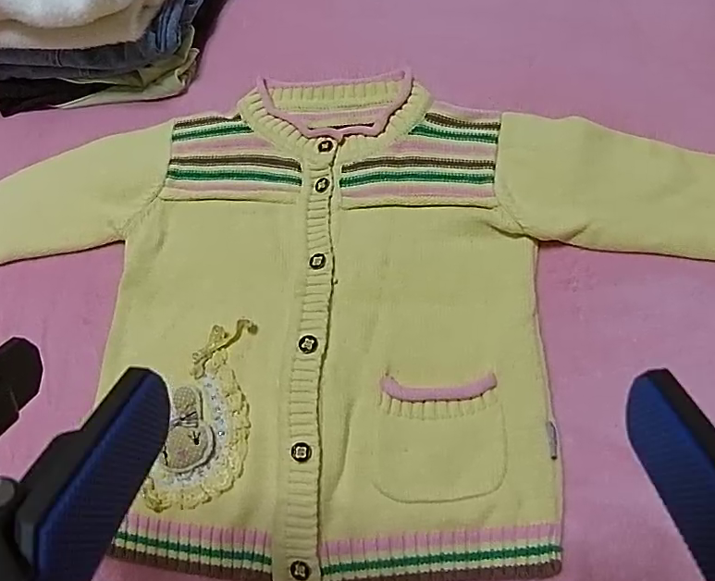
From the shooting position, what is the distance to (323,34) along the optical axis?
51.9 cm

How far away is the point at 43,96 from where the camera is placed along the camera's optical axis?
53.3 cm

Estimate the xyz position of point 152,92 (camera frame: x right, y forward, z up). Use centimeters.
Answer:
(-20.7, 51.1, 18.9)

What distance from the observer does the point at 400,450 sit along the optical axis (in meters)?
0.343

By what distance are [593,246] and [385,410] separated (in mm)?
189

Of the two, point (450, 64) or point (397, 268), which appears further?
point (450, 64)

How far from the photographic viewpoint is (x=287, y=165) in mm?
453

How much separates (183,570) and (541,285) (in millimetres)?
312

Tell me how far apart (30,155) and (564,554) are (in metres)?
0.593

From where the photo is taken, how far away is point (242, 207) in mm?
438

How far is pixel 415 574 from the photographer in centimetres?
31.3

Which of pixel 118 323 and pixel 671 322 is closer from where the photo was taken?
pixel 671 322

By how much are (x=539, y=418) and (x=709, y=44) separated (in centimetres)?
41.9

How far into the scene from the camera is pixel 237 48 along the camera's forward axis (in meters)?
0.527

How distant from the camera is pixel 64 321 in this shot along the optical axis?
0.417m

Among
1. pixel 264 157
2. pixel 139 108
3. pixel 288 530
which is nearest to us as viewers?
pixel 288 530

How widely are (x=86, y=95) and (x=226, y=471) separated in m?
0.423

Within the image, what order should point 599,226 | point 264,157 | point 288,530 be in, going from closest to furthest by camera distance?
point 288,530 < point 599,226 < point 264,157

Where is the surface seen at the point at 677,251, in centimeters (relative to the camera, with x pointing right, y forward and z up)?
(23.6, 37.2, 2.3)

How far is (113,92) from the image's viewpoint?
52.5 cm

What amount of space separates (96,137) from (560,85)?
0.448 meters

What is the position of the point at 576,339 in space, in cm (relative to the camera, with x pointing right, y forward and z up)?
(14.7, 36.4, -3.7)

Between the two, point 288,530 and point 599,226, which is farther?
point 599,226
